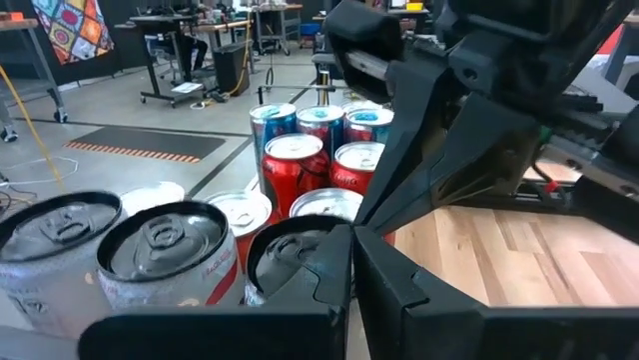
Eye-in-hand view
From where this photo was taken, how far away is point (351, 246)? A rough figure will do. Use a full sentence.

The distance from the camera to point (351, 246) comes out to 90 mm.

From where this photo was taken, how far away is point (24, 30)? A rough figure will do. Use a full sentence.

The distance from the camera to point (24, 30) comes out to 3183 mm.

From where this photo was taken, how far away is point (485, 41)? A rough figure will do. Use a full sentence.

The distance from the camera to point (485, 41) comes out to 140 mm.

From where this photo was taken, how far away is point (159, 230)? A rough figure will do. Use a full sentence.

The distance from the camera to point (159, 230) comes out to 147 mm.

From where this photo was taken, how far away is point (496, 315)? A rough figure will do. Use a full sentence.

The distance from the camera to point (496, 315) comes out to 34 mm.

